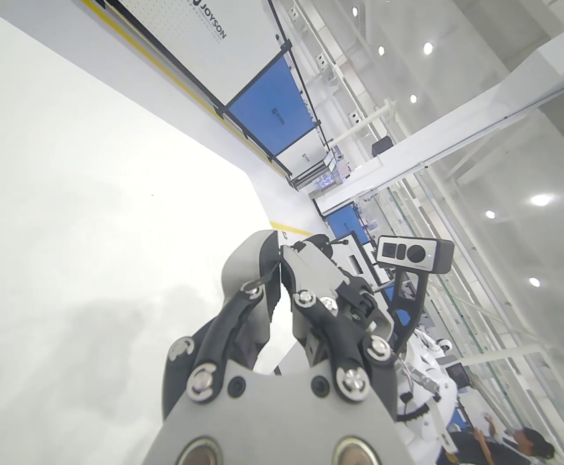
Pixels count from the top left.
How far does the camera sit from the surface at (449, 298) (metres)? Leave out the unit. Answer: 3.334
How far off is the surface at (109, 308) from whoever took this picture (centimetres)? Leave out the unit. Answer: 20.8
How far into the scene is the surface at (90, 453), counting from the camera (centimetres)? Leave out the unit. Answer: 16.0
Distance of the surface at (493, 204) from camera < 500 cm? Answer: Yes
